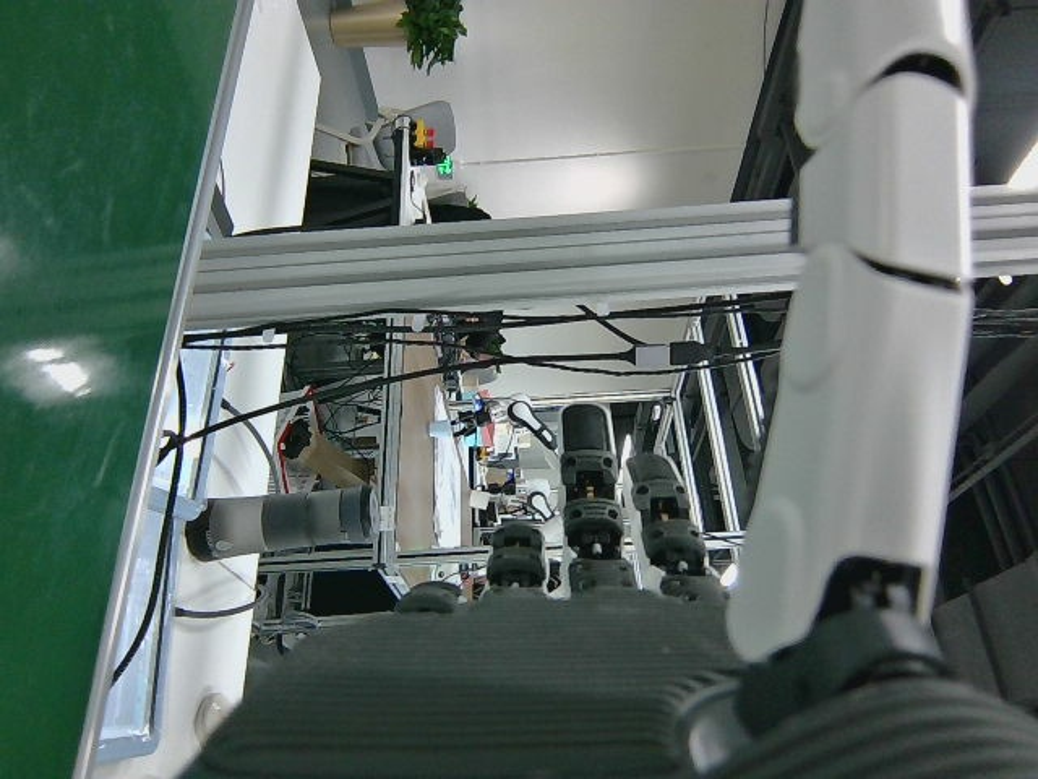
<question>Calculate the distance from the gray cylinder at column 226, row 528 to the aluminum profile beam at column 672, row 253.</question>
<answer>0.694m</answer>
